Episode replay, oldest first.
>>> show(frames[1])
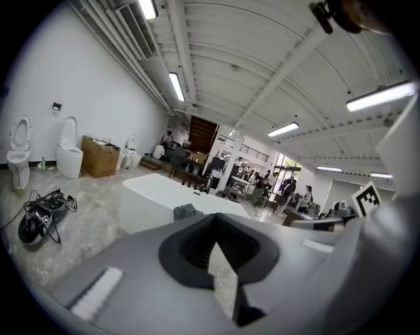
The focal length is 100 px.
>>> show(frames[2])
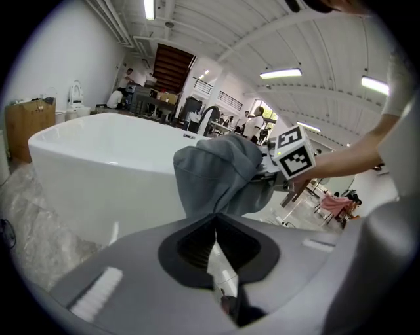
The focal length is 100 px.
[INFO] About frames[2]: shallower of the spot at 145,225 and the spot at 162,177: The spot at 162,177.
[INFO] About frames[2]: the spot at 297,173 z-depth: 0.16 metres.
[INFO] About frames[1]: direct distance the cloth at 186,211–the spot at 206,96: 3.16 metres.
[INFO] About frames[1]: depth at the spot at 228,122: 3.75 metres.
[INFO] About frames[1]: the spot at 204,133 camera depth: 4.71 metres.
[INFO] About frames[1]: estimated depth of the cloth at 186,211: 0.73 metres.
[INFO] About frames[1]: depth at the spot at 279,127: 2.66 metres.
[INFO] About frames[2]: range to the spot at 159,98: 2.24 metres.
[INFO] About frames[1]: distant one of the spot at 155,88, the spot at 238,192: The spot at 238,192.
